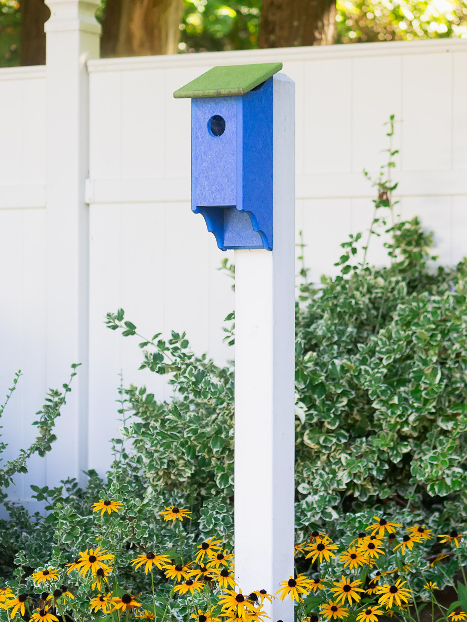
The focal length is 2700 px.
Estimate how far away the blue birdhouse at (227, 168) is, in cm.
526.6
